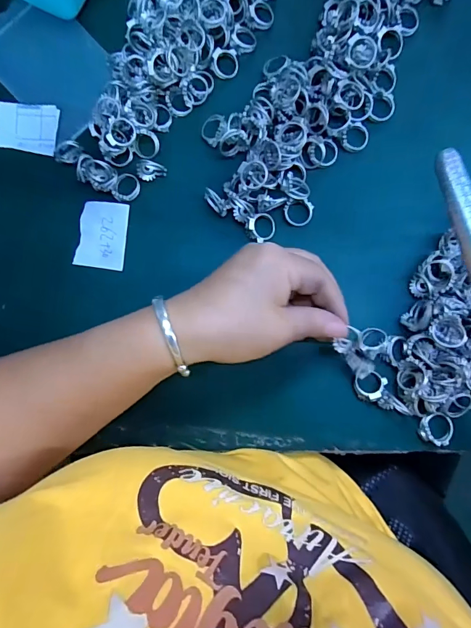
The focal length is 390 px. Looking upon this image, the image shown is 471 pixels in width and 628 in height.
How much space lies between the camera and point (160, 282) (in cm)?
30.9

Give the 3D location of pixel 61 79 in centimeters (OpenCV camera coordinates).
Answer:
(-14.1, -19.0, 31.8)

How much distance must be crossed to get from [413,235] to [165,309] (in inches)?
8.23

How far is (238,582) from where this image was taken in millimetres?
162

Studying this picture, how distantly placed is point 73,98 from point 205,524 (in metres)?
0.322

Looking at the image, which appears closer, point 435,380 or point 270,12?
point 435,380

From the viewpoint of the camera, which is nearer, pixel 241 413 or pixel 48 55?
pixel 241 413

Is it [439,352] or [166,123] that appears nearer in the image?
[439,352]

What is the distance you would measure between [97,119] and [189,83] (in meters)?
0.076

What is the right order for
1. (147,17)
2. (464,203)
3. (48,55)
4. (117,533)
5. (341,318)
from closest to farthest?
(117,533) → (464,203) → (341,318) → (147,17) → (48,55)

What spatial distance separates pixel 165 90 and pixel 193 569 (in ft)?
1.037

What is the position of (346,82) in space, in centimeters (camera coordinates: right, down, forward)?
(8.1, -16.9, 28.6)

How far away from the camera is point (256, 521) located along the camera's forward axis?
0.188 m

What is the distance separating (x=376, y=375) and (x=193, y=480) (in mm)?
161

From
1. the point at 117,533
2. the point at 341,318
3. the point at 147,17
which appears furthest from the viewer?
the point at 147,17

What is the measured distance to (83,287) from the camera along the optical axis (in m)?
0.312

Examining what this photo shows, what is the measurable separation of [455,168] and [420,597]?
0.207 m

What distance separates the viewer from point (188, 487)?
186 mm

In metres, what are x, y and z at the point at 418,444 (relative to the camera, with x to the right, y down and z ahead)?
(0.135, 0.096, 0.288)

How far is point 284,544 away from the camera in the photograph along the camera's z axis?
0.186 meters

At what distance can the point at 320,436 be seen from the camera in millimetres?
292

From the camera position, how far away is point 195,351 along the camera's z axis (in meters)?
0.228

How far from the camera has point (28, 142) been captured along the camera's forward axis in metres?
0.319
